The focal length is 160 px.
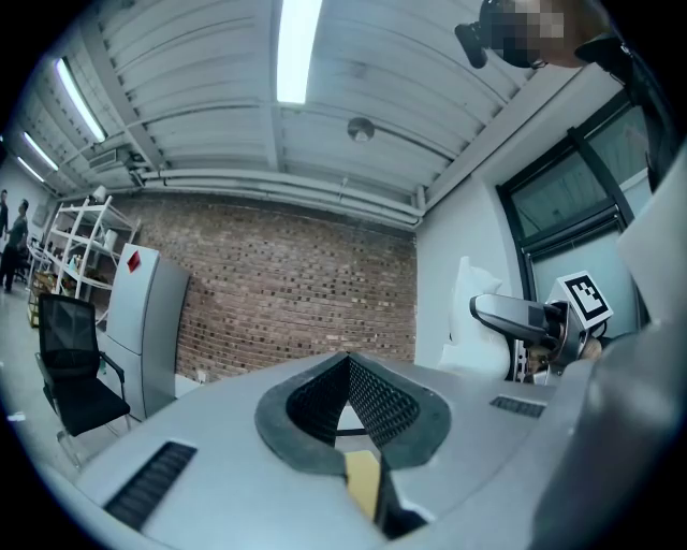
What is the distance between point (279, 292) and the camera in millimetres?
1542

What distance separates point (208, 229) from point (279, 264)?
975mm

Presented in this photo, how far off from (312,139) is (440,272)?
187.9cm

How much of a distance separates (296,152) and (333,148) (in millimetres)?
400

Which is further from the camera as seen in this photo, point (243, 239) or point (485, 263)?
point (243, 239)

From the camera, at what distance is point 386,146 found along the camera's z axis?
4.362 ft

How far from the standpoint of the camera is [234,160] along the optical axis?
152.5cm

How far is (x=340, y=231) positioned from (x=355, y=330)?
3.691 ft

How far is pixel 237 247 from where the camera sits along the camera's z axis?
1.545 meters

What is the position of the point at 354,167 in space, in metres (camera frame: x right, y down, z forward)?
(0.115, -1.161, 1.619)

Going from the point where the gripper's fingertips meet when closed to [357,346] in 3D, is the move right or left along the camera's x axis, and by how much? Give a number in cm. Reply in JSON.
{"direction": "right", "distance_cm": 13.2}

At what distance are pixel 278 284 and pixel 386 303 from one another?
3.895ft

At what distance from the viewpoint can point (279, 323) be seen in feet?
4.814

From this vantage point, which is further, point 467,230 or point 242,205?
point 242,205

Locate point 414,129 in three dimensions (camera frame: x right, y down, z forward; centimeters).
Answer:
(62.8, -126.6, 109.9)

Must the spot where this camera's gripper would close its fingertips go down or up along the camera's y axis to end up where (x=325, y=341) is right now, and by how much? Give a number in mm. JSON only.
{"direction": "down", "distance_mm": 642}

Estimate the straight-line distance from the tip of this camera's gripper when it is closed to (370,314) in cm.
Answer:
166.7

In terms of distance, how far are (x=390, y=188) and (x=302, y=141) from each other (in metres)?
1.156

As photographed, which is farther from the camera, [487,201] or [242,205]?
[242,205]

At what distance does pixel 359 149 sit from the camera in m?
1.405

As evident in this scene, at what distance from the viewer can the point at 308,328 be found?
152.2 cm

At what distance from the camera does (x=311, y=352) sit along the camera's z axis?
1.466m

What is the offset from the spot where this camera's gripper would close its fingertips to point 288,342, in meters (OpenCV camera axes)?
(-0.549, 0.632, 1.331)

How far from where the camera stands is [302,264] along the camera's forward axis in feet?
5.470

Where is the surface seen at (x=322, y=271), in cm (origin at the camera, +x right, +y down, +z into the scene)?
(-23.2, 0.0, 170.2)
